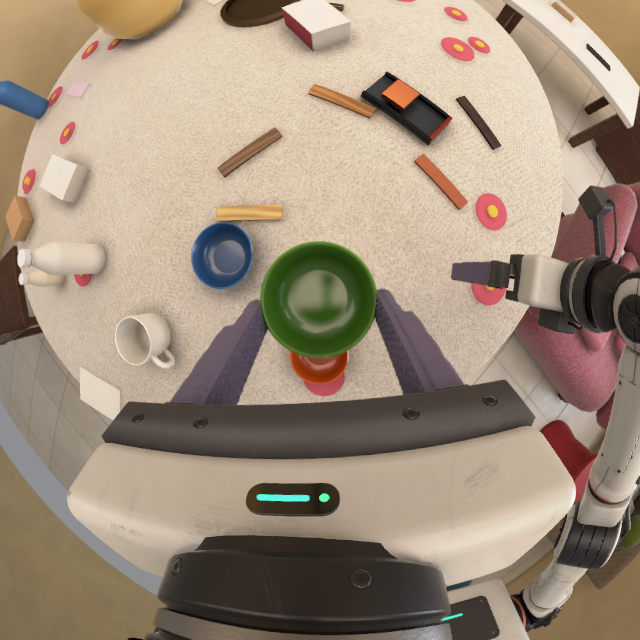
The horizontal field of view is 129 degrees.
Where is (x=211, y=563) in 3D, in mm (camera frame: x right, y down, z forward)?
(-17, 38, 31)

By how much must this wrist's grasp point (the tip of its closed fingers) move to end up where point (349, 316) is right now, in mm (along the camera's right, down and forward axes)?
(23, 5, 12)

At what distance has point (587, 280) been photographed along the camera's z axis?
0.537ft

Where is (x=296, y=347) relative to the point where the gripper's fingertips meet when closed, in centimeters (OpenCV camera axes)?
(-1.7, 2.8, -0.5)

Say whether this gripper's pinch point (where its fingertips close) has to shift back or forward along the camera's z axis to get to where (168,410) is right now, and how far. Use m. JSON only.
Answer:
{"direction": "back", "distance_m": 0.130}

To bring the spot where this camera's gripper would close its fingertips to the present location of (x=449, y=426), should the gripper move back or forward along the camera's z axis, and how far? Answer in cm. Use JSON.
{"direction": "back", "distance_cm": 14.5}

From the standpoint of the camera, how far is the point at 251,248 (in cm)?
42.7

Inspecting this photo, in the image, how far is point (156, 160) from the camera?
0.450m

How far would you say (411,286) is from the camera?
469 millimetres

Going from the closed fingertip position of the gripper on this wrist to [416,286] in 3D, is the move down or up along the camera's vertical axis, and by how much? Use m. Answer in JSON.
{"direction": "up", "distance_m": 0.050}

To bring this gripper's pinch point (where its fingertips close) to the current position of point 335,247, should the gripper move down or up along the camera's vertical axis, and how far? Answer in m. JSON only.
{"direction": "up", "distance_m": 0.042}

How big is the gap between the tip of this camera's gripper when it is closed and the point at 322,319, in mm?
18

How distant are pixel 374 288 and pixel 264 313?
7.8 centimetres

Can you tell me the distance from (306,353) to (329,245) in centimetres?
7.7

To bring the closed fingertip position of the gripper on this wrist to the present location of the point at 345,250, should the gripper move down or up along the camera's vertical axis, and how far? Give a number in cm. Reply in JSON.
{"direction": "up", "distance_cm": 3.9}

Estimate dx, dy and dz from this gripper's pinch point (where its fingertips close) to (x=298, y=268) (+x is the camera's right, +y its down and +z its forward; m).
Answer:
(-0.016, -0.032, 0.007)

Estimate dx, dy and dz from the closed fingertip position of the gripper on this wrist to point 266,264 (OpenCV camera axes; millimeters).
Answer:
(-92, -87, 266)

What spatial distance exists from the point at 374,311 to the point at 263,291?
7.8cm

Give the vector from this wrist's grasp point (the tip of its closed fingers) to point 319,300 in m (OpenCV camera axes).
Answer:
(0.000, -0.007, 0.014)

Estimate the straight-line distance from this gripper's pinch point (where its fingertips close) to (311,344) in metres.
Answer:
0.027
